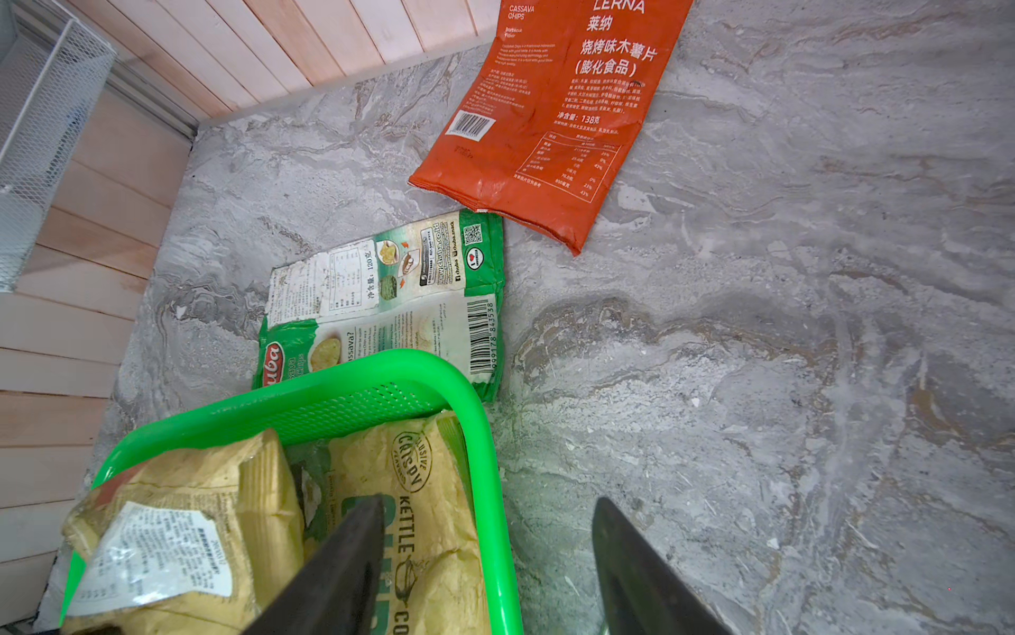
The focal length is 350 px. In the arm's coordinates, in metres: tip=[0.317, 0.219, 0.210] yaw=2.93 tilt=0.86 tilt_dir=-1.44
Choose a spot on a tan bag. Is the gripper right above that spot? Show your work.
Tan bag: pixel (418, 522)
Going straight down, the gripper lands at: (582, 469)
Error right in the picture ≈ -0.113 m
Error up in the picture ≈ -0.035 m
Picture right, in the arm's axes = (cos(yaw), sin(yaw)) = (cos(2.93), sin(2.93)) = (-0.978, 0.210)
Picture up, in the arm's axes = (-sin(yaw), cos(yaw)) = (-0.210, -0.978)
Move = error right × picture right + error up × picture up = -0.113 × (-0.978, 0.210) + (-0.035) × (-0.210, -0.978) = (0.118, 0.011) m
New position = tip + move = (0.317, 0.219) + (0.118, 0.011) = (0.435, 0.230) m
Distance to move = √(0.118² + 0.011²) = 0.119 m
Lined up (within 0.02 m)? 0.119 ≥ 0.02, so no
